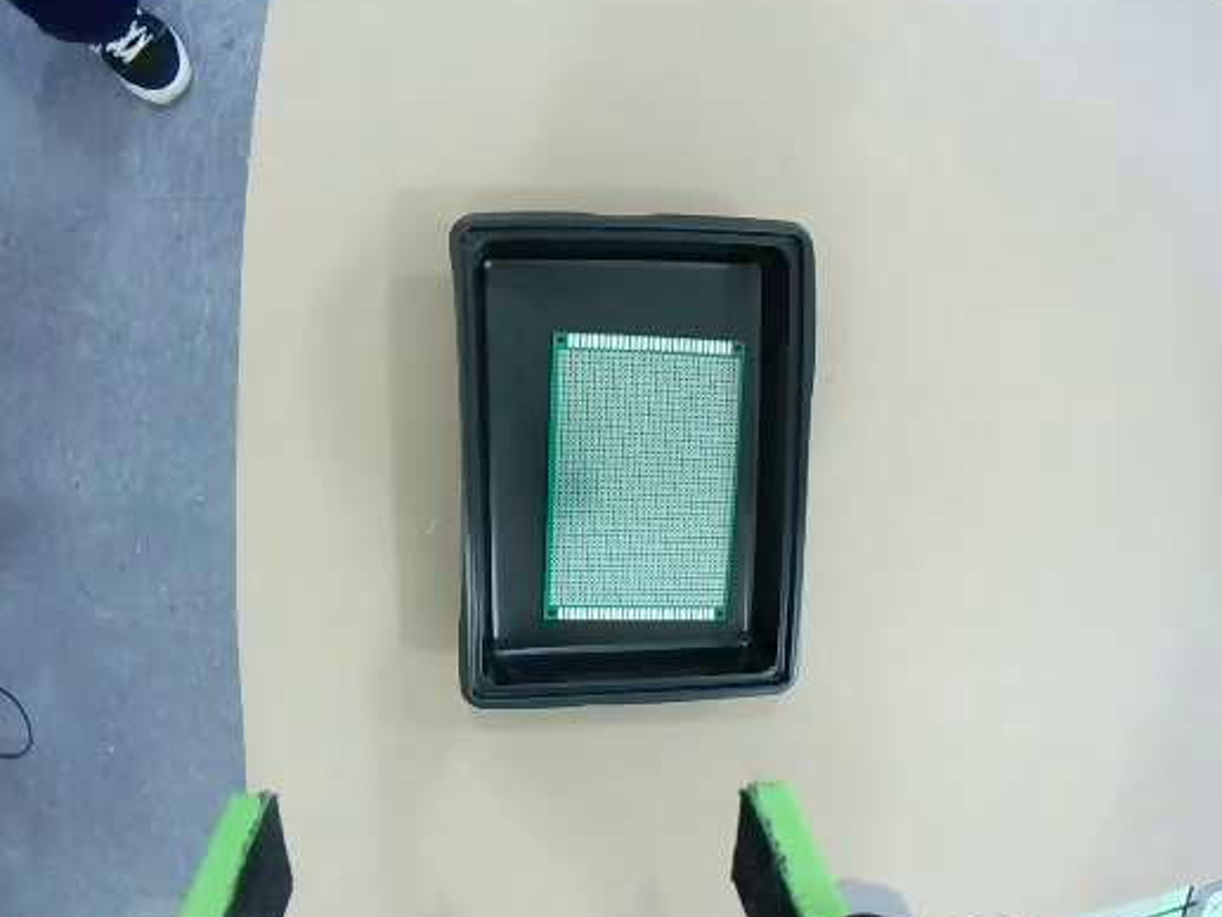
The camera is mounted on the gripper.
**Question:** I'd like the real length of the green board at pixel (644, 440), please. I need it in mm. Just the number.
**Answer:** 119

